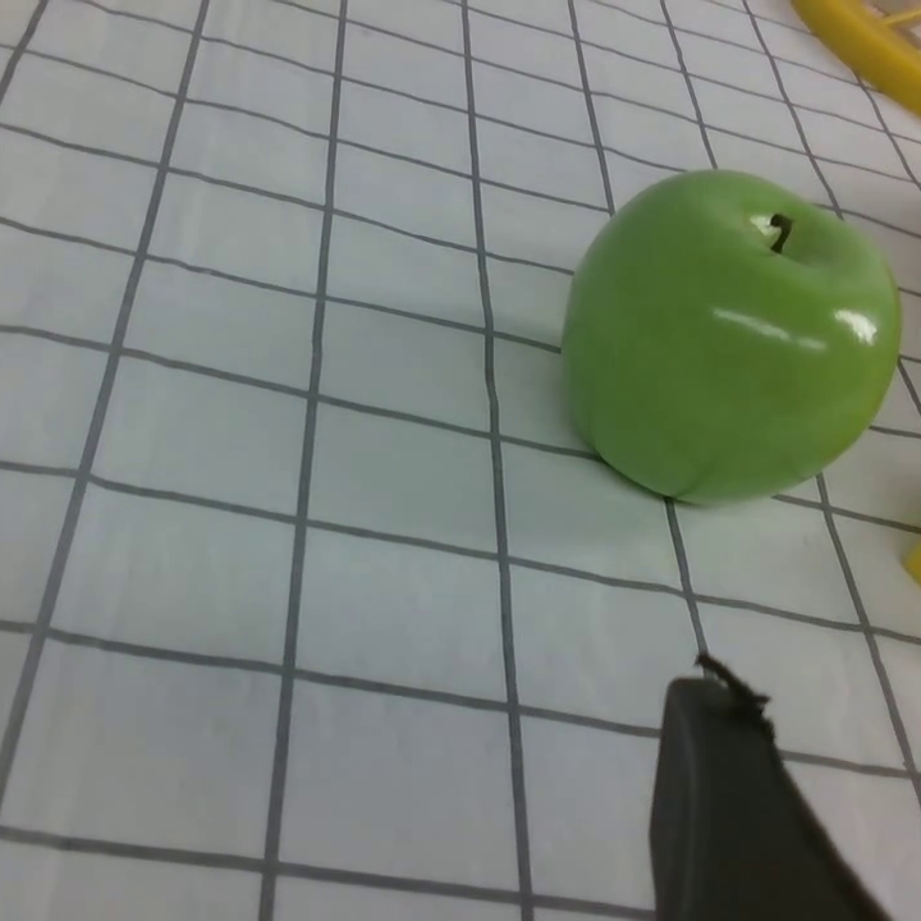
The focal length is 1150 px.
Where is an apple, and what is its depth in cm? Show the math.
Location: (734, 317)
Edges: (578, 266), (870, 420)
Apparent size = √((870 − 578)² + (420 − 266)²) = 330 px
True size ≈ 7.7 cm
Depth = focal length × true size ÷ apparent size = 1150 × 7.7 ÷ 330 = 26.8 cm
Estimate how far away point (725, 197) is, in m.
0.267
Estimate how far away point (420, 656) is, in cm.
24.1
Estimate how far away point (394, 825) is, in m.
0.214
